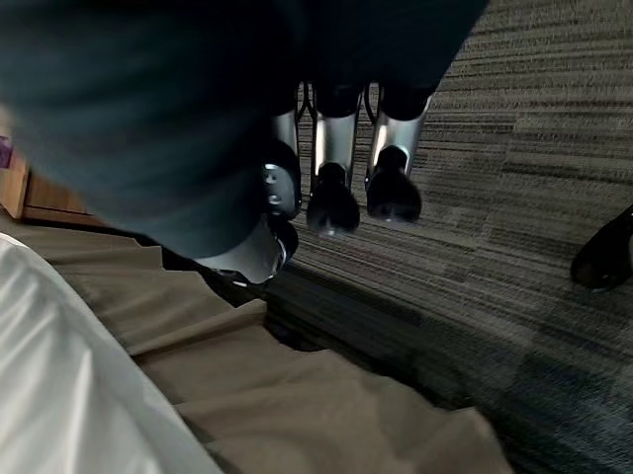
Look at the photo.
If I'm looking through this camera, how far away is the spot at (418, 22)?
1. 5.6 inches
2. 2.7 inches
2
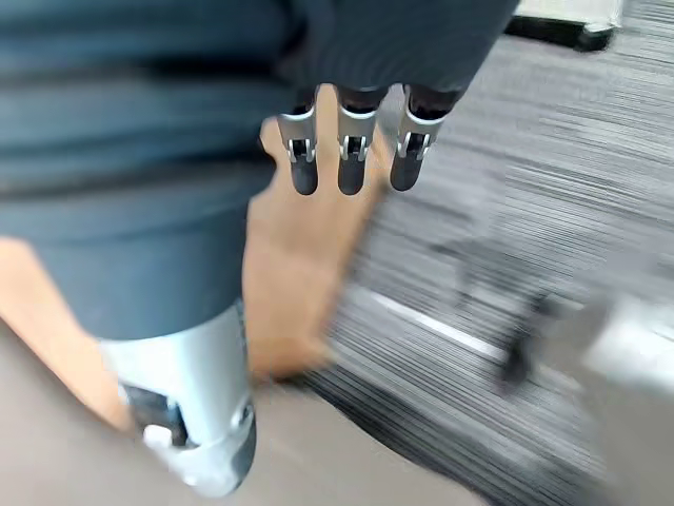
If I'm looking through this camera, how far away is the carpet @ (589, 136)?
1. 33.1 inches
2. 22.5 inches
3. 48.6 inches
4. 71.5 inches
2
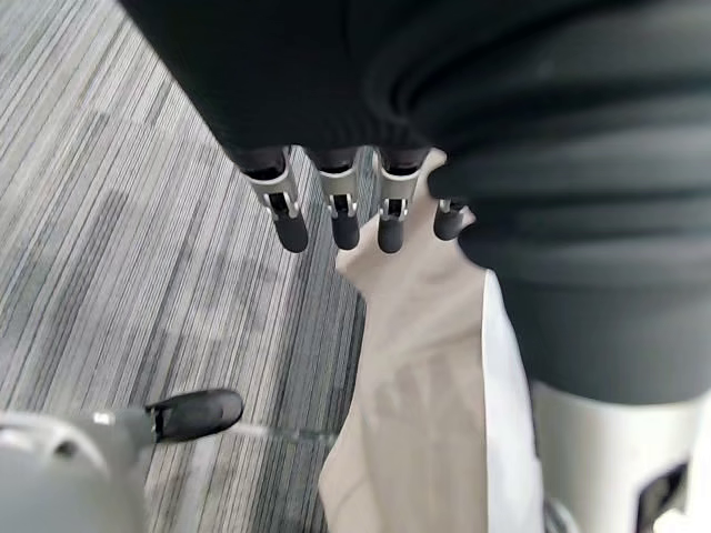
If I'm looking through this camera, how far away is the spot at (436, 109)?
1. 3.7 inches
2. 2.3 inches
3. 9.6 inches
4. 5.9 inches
2
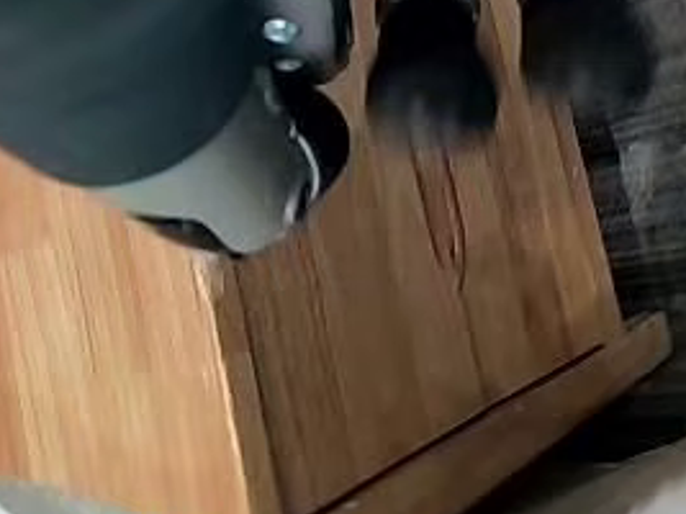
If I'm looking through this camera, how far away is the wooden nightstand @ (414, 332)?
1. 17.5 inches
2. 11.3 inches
1
